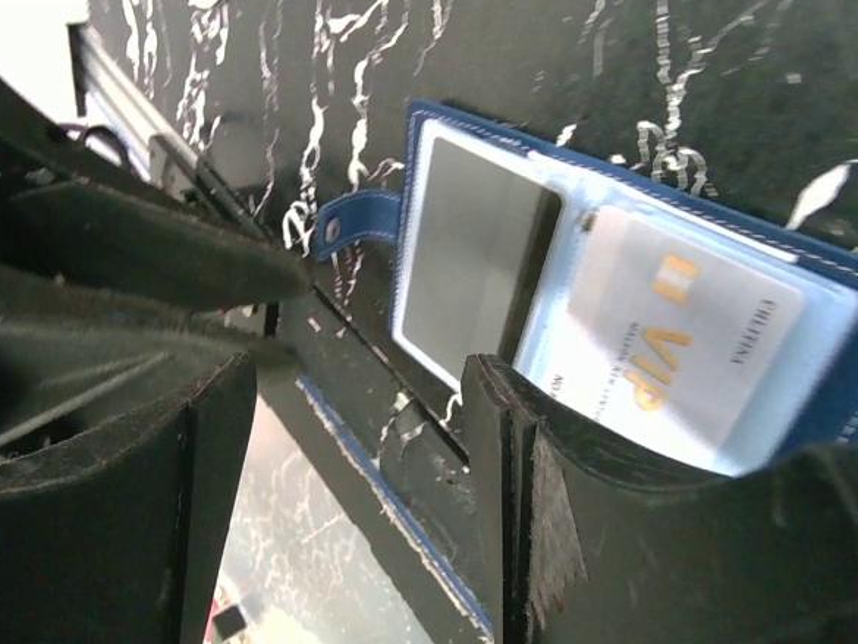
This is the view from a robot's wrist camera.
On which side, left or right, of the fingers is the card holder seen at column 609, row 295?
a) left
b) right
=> b)
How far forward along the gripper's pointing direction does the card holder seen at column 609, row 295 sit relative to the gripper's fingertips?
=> 19 mm.
